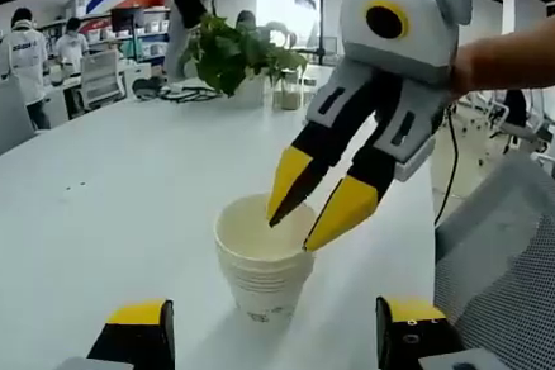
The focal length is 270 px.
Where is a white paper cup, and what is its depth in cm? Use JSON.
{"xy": [267, 265], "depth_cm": 16.0}
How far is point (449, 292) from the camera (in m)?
0.264
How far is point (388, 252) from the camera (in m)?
0.312
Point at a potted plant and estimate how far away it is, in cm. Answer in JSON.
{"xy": [231, 56], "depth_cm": 69.2}
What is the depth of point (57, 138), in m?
0.679
